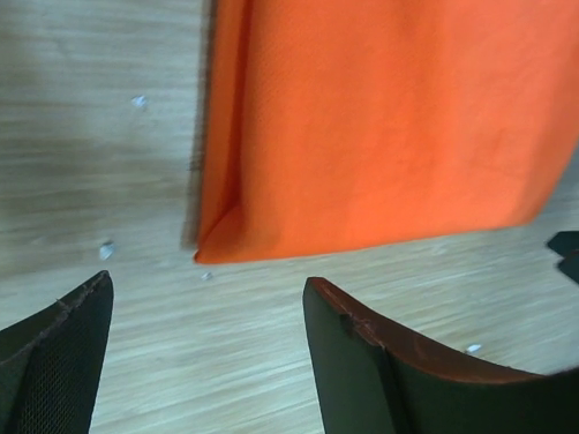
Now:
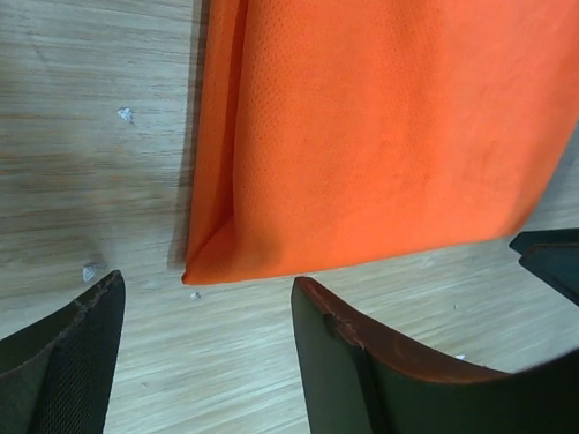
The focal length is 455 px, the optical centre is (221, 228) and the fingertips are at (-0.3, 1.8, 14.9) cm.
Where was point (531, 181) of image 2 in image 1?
[544, 168]
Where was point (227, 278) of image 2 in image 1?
[237, 259]
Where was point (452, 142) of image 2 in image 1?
[459, 128]
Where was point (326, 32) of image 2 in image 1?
[329, 23]
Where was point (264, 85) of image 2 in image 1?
[269, 74]
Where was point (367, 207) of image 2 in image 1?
[372, 191]
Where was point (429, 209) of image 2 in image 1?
[437, 195]
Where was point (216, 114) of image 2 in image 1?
[224, 102]
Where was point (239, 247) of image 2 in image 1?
[248, 229]
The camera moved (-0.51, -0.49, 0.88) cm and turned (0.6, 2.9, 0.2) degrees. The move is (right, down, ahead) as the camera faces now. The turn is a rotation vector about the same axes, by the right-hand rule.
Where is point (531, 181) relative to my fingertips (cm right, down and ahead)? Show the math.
Match in image 1: (544, 168)
Lens distortion: small
With the camera's turn undone = (544, 168) rotated by (-0.6, -2.9, -0.2) degrees = (510, 174)
Shift in x = 510 - 531 = -21 px
Pixels from centre = 510 - 221 = 289 px
Depth = (focal length * move right - pixels from centre * move ahead) / shift = (455 * (-0.51) - 289 * 0.88) / (-21) = (-232.05 - 254.32) / (-21) = -486.37 / (-21) = 23.2 cm
Right of the camera ≈ 16.1 cm
Down from the camera ≈ -2.4 cm
Offset = (right, down, depth) - fingertips = (16.1, -2.4, 23.2) - (-0.3, 1.8, 14.9) = (16.4, -4.2, 8.3) cm
Is that point where the fingertips would close? no
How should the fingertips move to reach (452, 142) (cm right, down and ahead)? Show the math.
Match in image 1: (459, 128)
Lens distortion: small
With the camera's turn undone = (459, 128) rotated by (-0.6, -2.9, -0.2) degrees = (430, 135)
Shift in x = 430 - 452 = -22 px
Pixels from centre = 430 - 221 = 209 px
Depth = (focal length * move right - pixels from centre * move ahead) / shift = (455 * (-0.51) - 209 * 0.88) / (-22) = (-232.05 - 183.92) / (-22) = -415.97 / (-22) = 18.9 cm
Right of the camera = (x - centre x) * depth / focal length = (452 - 221) * 18.9 / 455 = 9.6 cm
Down from the camera = (y - centre y) * depth / focal length = (142 - 228) * 18.9 / 455 = -3.6 cm
Offset = (right, down, depth) - fingertips = (9.6, -3.6, 18.9) - (-0.3, 1.8, 14.9) = (9.9, -5.4, 4.0) cm
Is that point where the fingertips would close? no
